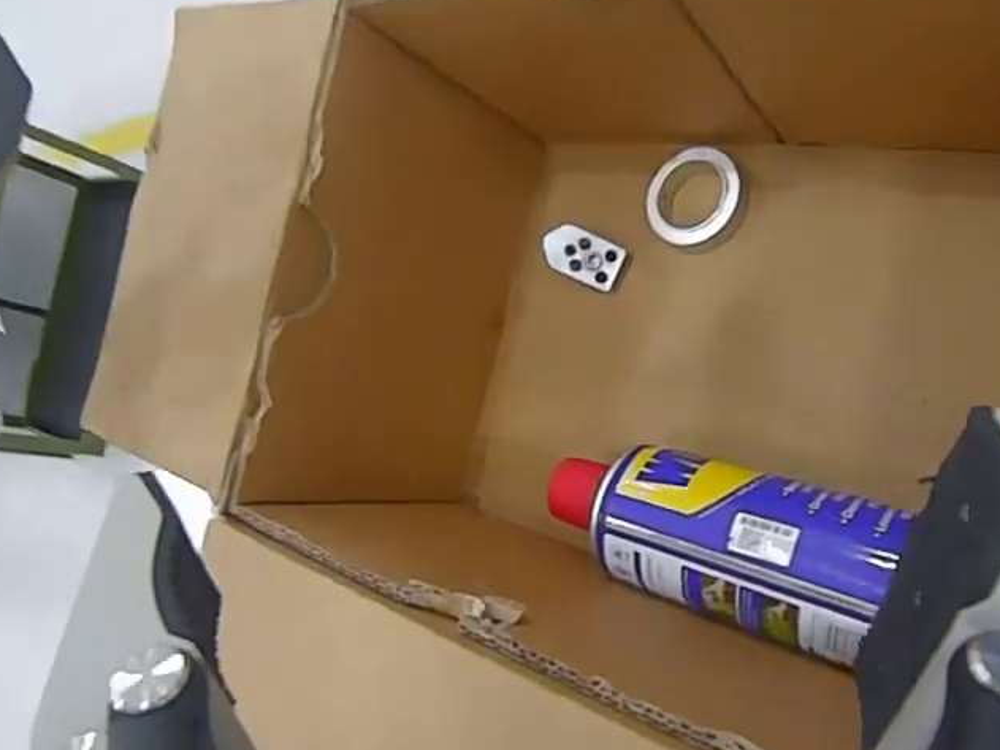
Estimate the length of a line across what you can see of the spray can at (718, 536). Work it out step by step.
Actual span ≈ 6.1 cm
Edges: (694, 609), (743, 466)
Span in pixels = √((743 - 694)² + (609 - 466)²) = 151 px
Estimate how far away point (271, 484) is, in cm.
34.2
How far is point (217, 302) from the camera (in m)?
0.341
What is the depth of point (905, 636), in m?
0.088
